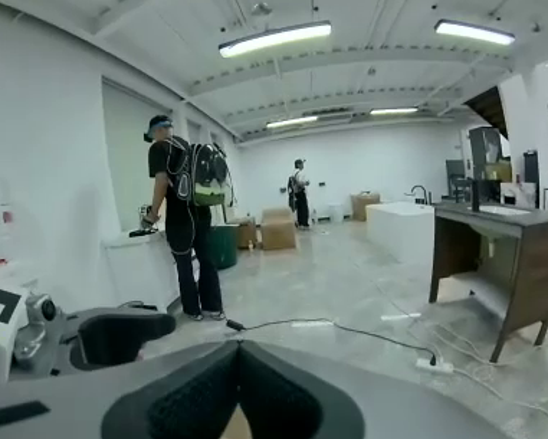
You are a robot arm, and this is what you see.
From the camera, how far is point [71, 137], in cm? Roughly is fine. Approximately 131 cm.
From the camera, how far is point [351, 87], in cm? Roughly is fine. Approximately 420 cm.
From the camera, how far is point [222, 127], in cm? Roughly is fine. Approximately 493 cm.
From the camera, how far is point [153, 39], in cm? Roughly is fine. Approximately 186 cm.
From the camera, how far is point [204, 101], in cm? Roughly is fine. Approximately 378 cm.
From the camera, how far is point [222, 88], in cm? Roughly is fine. Approximately 317 cm.
